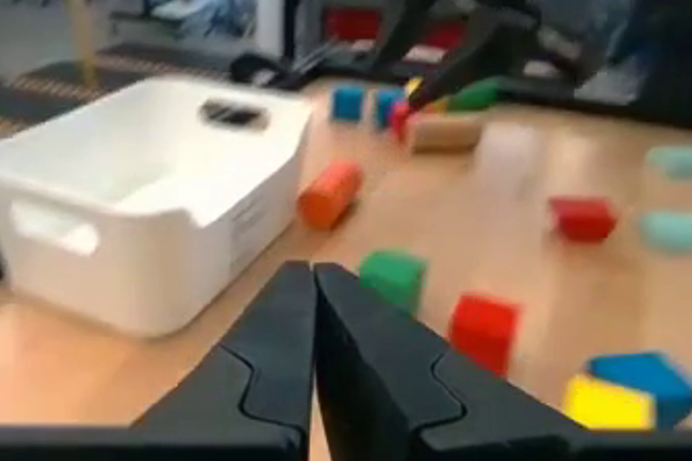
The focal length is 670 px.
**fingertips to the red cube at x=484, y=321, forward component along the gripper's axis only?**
0.186 m.

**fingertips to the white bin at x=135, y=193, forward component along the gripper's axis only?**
0.376 m.

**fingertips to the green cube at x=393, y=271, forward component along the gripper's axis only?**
0.232 m.

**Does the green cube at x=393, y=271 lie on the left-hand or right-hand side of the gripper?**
Right.

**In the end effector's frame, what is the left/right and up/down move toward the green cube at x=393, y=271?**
0.068 m right / 0.113 m down.

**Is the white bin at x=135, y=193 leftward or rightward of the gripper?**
Left.

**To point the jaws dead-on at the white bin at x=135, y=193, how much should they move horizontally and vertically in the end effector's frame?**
0.097 m left / 0.122 m down.

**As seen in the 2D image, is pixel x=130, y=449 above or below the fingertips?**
Below.

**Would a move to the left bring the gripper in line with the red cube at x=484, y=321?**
No.

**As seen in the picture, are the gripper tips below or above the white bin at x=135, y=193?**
Below.

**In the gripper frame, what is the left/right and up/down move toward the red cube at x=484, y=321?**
0.103 m right / 0.117 m down.

